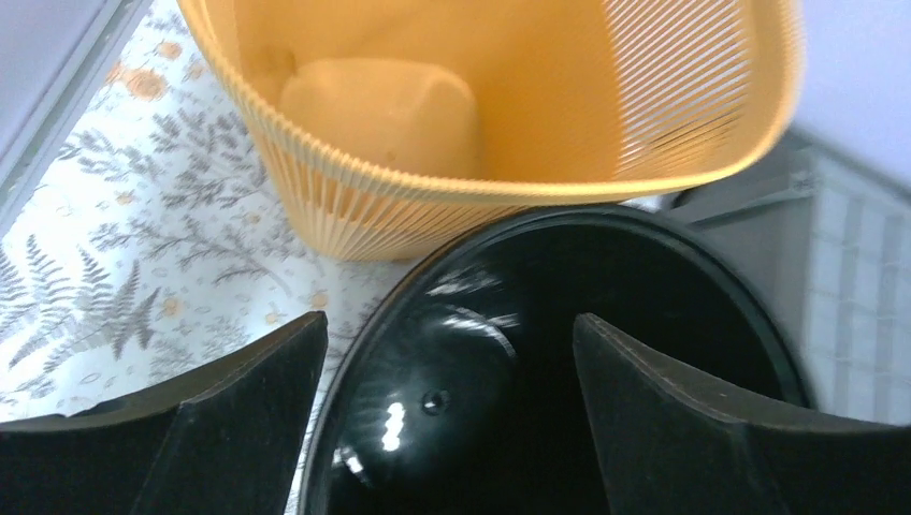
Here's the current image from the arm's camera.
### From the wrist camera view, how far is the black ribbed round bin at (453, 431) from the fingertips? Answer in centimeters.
31.5 cm

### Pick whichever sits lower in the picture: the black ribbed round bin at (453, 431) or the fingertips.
the black ribbed round bin at (453, 431)

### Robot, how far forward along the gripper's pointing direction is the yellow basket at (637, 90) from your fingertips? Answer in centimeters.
16.9 cm

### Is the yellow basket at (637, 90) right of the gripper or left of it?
right

